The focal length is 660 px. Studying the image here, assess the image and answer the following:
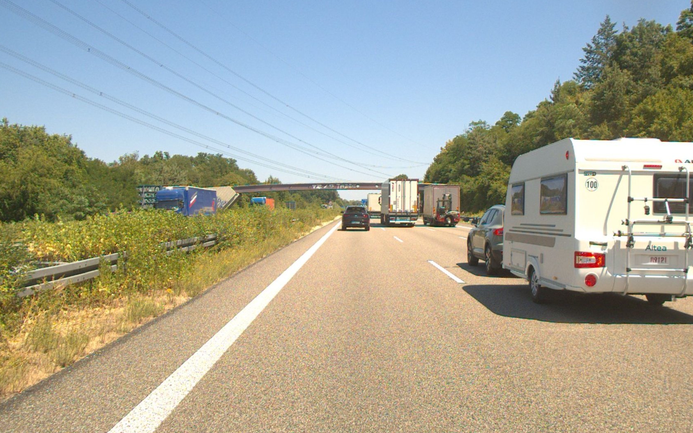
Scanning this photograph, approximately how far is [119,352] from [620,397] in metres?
4.95

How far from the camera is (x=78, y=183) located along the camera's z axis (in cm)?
6901

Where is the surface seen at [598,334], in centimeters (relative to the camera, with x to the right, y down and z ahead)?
(317, 141, 826)

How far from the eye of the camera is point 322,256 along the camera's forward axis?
70.7ft

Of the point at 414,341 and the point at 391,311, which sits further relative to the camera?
the point at 391,311

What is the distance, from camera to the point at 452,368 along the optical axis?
6.43 m

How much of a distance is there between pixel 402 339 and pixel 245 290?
531cm

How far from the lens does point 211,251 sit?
53.3 ft

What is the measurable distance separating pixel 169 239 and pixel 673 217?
34.0 ft

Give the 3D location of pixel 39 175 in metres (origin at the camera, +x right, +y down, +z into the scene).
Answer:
(-29.42, -3.78, 64.61)

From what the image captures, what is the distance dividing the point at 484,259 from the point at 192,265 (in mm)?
7594

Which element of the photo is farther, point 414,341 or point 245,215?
point 245,215

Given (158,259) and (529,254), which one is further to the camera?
(158,259)

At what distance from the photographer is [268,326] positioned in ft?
28.7

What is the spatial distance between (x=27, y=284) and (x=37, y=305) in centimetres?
33

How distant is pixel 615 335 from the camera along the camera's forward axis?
8.17 metres

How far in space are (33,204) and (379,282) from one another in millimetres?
57871

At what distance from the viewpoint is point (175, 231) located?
1478 cm

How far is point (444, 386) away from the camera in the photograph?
5.82 meters

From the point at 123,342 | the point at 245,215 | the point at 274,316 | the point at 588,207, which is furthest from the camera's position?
the point at 245,215

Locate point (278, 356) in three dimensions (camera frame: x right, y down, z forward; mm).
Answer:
(-701, 1385, 6925)

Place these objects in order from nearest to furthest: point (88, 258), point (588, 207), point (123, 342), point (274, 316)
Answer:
point (123, 342) → point (588, 207) → point (274, 316) → point (88, 258)

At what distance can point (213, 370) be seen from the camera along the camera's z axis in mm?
6340
